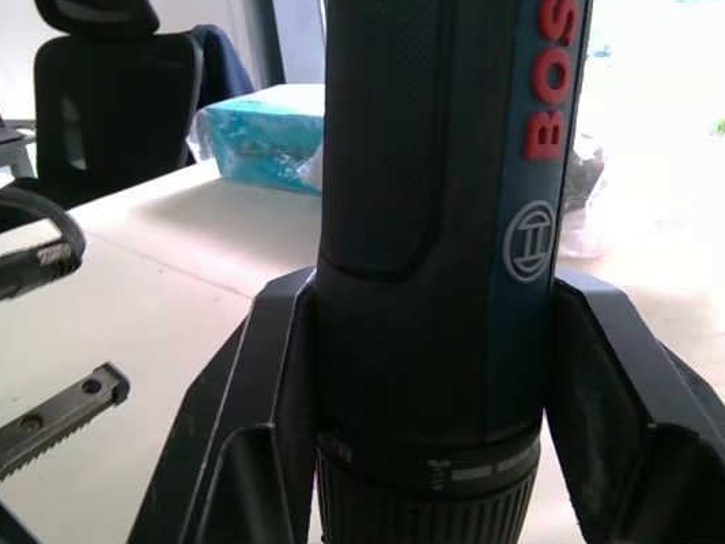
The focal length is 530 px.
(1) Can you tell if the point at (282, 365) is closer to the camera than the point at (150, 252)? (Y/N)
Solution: Y.
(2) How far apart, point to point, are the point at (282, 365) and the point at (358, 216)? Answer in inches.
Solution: It comes to 0.9 inches.
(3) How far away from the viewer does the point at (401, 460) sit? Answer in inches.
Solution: 3.0 inches from the camera.
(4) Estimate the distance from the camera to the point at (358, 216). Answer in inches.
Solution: It's roughly 2.8 inches from the lens.
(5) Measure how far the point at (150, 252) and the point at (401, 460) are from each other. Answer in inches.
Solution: My estimate is 18.5 inches.
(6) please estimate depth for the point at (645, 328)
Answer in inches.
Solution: Its depth is about 2.7 inches.
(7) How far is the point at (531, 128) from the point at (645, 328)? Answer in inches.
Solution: 1.2 inches
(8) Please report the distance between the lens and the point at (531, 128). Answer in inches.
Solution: About 2.5 inches from the camera.
